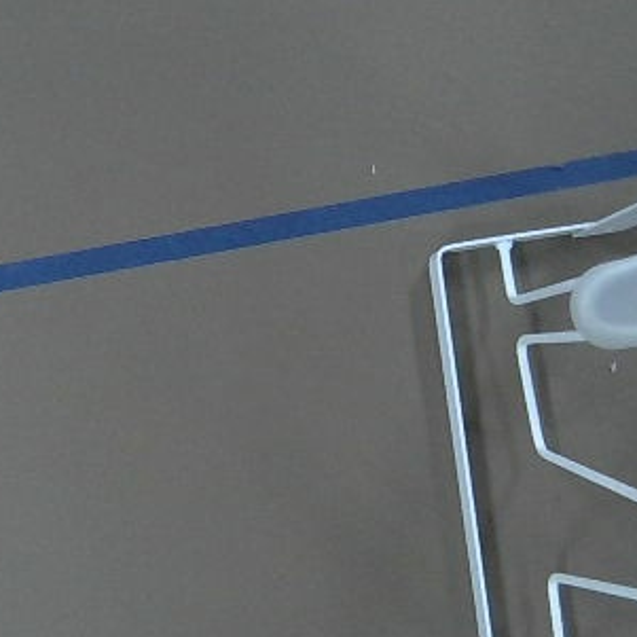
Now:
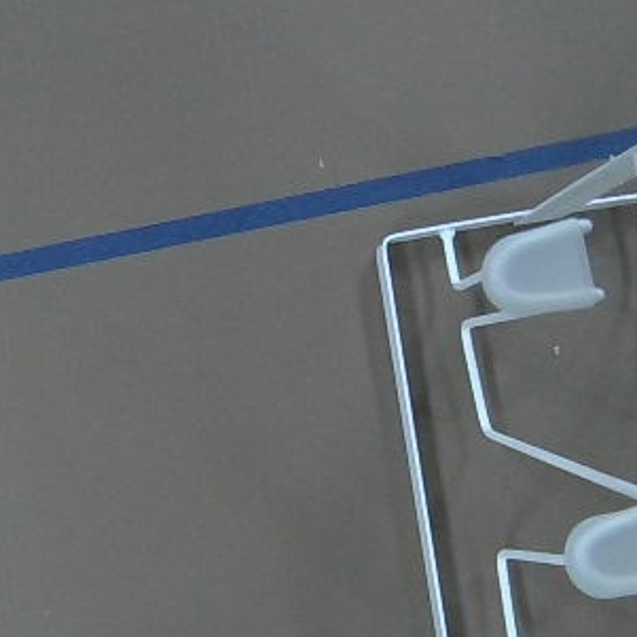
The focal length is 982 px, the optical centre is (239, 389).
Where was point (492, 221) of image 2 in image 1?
[550, 233]
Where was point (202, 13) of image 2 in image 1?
[254, 10]
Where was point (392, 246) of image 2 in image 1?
[447, 257]
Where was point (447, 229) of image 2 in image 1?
[504, 241]
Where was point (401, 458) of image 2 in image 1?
[450, 475]
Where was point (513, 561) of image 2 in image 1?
[565, 586]
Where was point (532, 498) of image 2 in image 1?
[584, 520]
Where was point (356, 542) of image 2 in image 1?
[402, 562]
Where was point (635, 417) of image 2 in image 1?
out of view
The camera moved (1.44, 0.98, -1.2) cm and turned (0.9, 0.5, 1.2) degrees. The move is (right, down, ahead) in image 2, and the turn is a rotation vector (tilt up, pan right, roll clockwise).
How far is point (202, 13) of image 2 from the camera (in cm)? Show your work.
Match in image 1: (254, 10)
Lens distortion: small
Without the rotation = (254, 10) rotated by (-0.9, -0.5, -1.2) degrees = (238, 27)
Shift in x = 238 − 202 = 36 px
Pixels from centre = 238 − 239 = -1 px
Depth = (focal length × move right − pixels from centre × move ahead) / shift = (982 × 1.44 − (-1) × (-1.2)) / 36 = (1414.08 − 1.2) / 36 = 1412.88 / 36 = 39.2 cm
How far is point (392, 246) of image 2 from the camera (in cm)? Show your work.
Match in image 1: (447, 257)
Lens distortion: small
Without the rotation = (447, 257) rotated by (-0.9, -0.5, -1.2) degrees = (435, 269)
Shift in x = 435 − 392 = 43 px
Pixels from centre = 435 − 239 = 196 px
Depth = (focal length × move right − pixels from centre × move ahead) / shift = (982 × 1.44 − 196 × (-1.2)) / 43 = (1414.08 − (-235.2)) / 43 = 1649.28 / 43 = 38.4 cm
